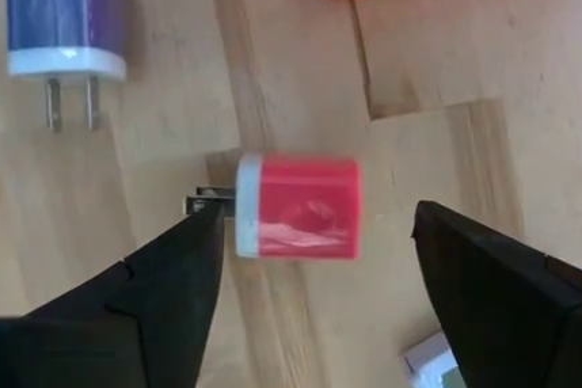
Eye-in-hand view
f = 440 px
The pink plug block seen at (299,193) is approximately 3 cm in width.
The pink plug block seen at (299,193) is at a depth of 12 cm.
